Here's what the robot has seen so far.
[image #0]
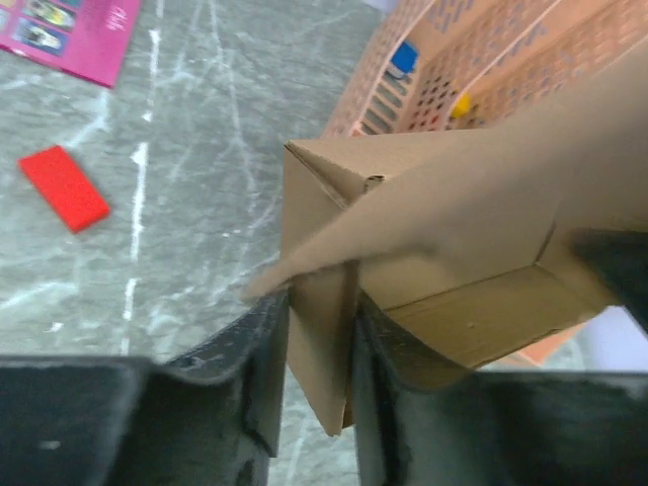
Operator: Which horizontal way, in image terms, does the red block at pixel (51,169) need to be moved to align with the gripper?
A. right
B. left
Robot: A
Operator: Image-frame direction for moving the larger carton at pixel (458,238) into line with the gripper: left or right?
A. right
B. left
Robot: B
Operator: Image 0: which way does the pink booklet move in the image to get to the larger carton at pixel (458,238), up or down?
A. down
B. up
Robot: A
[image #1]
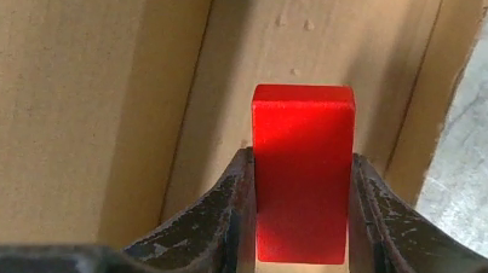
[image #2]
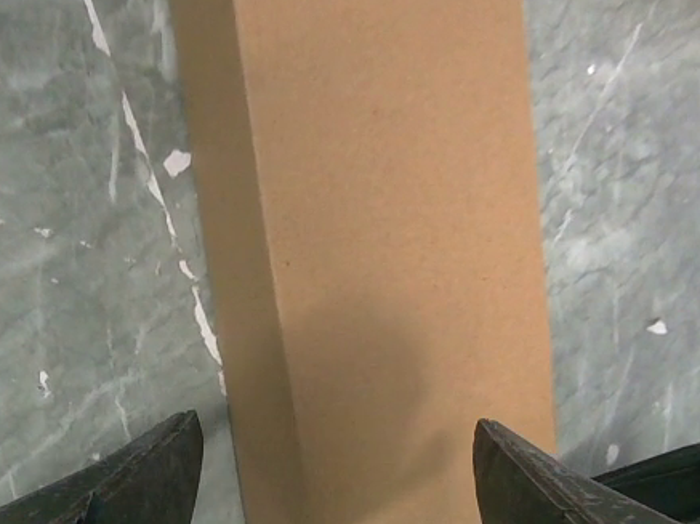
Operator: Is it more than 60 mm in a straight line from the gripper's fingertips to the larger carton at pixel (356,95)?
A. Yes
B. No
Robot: A
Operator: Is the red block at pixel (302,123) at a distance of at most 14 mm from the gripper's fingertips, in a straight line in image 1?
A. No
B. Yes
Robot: A
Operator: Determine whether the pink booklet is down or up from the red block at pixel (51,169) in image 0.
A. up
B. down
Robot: A
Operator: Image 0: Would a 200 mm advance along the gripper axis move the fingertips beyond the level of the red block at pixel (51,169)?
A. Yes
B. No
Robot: A
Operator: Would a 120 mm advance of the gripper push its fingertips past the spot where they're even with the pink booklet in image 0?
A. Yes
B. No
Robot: B
